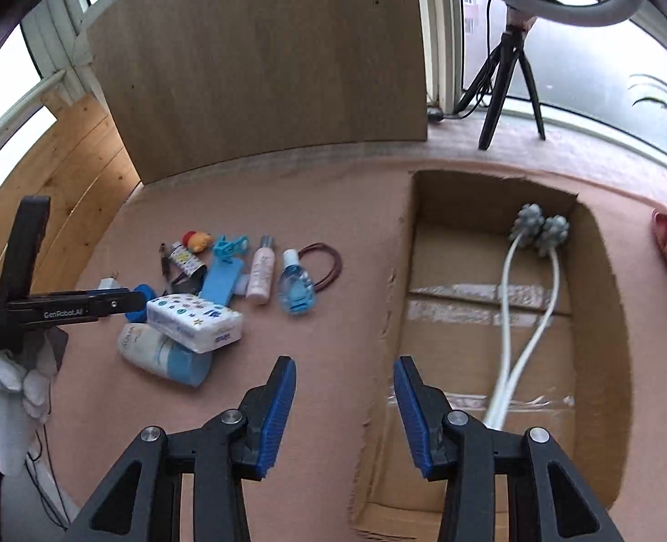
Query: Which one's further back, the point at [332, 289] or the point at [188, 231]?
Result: The more distant is the point at [188, 231].
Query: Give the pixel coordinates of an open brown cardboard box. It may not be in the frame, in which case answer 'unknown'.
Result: [401, 266]
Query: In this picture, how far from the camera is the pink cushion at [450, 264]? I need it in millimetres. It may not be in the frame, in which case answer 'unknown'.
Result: unknown
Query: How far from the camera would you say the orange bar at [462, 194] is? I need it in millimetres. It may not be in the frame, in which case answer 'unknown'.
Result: unknown
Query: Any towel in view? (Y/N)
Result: N
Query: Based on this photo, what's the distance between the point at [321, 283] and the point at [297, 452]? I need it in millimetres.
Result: roughly 143 mm
